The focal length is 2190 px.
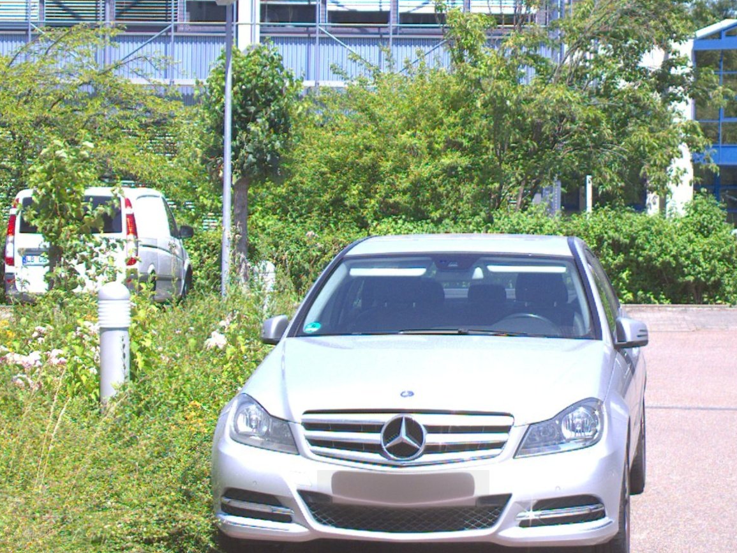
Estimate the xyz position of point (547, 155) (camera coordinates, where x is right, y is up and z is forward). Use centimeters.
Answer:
(298, 200, 3633)

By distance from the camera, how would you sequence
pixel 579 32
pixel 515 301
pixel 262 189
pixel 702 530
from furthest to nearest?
1. pixel 579 32
2. pixel 262 189
3. pixel 515 301
4. pixel 702 530

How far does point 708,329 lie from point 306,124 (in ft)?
21.9

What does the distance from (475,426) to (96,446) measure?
1.90 m

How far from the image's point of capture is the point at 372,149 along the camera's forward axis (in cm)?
3512

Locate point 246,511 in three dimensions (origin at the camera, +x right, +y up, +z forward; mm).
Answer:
(-505, -968, 9093)

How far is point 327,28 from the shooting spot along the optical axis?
150 feet

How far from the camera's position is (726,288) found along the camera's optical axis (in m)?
34.0

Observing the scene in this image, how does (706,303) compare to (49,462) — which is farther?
(706,303)

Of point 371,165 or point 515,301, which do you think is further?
point 371,165

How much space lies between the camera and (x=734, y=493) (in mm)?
12332

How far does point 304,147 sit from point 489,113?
5.36m

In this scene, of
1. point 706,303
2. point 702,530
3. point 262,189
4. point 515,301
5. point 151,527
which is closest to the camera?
point 151,527

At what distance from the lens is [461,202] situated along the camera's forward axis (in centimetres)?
3463

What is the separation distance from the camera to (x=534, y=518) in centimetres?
878

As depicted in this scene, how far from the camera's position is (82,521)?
26.8 feet

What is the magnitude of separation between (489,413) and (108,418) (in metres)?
2.56

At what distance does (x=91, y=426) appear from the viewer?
417 inches

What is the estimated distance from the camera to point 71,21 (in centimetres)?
4535

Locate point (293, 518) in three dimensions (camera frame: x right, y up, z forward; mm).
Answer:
(-311, -990, 9030)

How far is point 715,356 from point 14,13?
1013 inches

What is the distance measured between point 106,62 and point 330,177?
5.77 metres

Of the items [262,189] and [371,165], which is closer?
[262,189]
